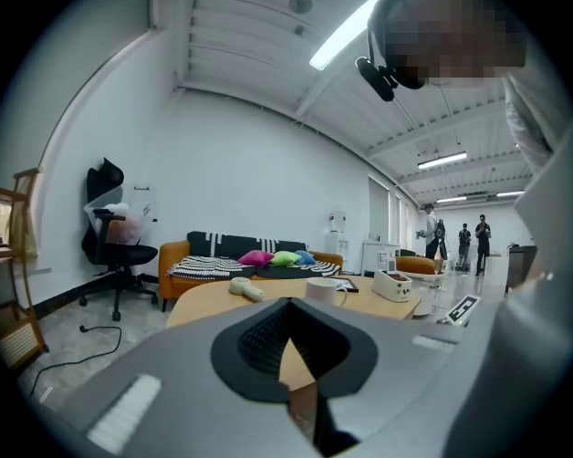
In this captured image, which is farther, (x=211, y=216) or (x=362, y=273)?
(x=362, y=273)

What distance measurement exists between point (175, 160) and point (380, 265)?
7.086 ft

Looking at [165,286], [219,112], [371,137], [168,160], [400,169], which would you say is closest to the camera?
[165,286]

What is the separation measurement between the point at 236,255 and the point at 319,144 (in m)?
2.36

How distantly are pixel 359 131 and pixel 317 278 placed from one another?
307.6 centimetres

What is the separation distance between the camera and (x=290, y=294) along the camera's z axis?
0.47 meters

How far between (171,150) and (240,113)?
3.684 ft

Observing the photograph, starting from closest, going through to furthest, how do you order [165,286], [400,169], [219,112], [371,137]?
[165,286] < [219,112] < [371,137] < [400,169]

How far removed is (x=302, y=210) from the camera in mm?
2052

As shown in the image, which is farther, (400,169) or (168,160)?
(400,169)

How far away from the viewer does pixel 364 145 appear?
2.56m

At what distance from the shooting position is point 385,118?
1.73 metres

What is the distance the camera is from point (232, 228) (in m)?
1.59

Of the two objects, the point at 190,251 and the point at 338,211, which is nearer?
the point at 190,251

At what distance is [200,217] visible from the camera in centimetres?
143.2

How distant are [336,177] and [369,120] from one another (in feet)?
4.08

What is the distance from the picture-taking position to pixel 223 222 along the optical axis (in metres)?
1.55

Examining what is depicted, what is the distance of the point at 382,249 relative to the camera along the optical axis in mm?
2326

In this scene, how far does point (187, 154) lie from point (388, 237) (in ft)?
15.46

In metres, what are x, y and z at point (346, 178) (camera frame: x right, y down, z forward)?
(1.195, -1.018, 2.559)

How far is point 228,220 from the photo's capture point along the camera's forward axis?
158.0 cm

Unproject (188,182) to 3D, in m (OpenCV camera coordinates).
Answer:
(-1.146, -0.554, 1.378)

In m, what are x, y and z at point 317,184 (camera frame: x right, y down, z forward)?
(0.506, -0.736, 2.209)
